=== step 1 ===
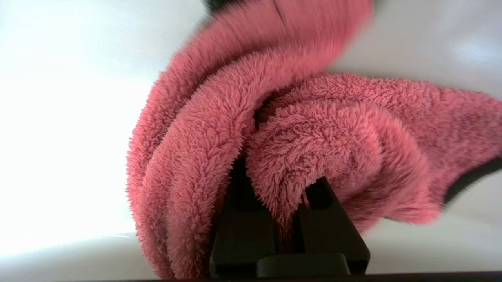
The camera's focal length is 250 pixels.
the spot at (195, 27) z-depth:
10.8 cm.
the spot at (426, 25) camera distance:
10.5 cm.
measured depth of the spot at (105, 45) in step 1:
10.7 cm.
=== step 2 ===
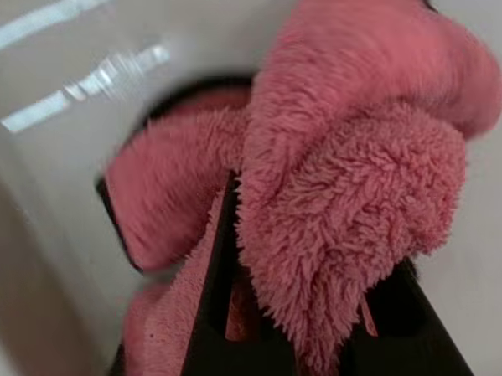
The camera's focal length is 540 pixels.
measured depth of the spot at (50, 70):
21.6 cm.
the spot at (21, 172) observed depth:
22.1 cm.
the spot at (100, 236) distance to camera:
22.6 cm.
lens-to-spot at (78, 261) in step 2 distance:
22.7 cm.
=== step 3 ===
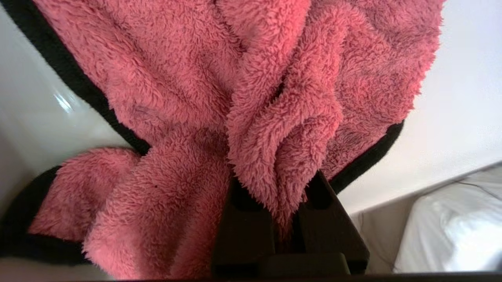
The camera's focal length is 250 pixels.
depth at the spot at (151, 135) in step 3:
11.8 cm.
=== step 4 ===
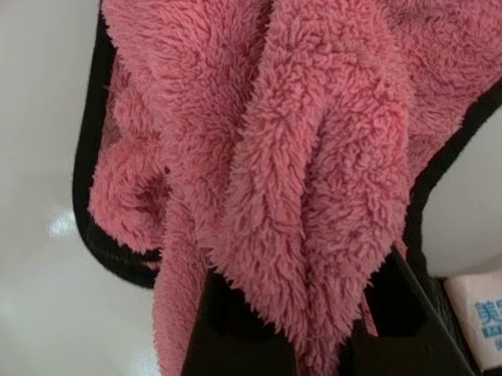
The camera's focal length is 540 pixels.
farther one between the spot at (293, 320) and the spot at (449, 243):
The spot at (449, 243).
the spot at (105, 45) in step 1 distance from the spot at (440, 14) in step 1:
14.1 cm.
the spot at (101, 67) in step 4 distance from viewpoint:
16.6 cm.
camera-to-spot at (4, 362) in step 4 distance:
18.8 cm.
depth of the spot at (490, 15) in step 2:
21.8 cm.
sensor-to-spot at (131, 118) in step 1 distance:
12.2 cm.
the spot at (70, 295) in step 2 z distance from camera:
22.8 cm.
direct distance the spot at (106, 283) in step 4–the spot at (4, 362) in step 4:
4.9 cm.
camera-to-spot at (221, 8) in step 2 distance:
21.6 cm.
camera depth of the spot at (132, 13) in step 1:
10.3 cm.
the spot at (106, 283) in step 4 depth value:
18.0 cm.
